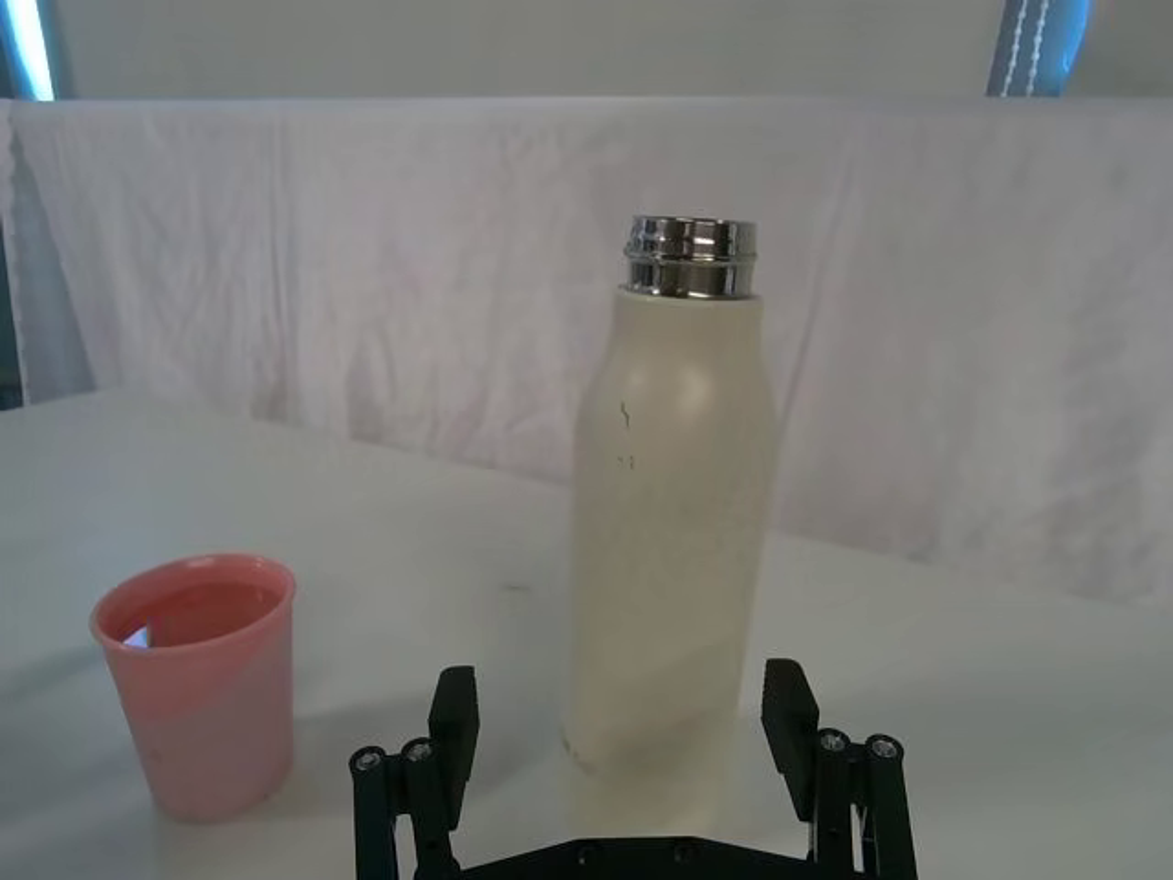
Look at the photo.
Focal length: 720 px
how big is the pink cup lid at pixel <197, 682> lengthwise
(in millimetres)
close to 99 mm

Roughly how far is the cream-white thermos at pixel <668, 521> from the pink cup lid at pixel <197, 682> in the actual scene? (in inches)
approx 6.7 in

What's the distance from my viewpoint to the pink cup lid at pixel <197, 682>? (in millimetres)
Somewhere near 244 mm.

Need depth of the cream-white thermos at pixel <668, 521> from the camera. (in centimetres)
Somewhere near 21.8 cm.

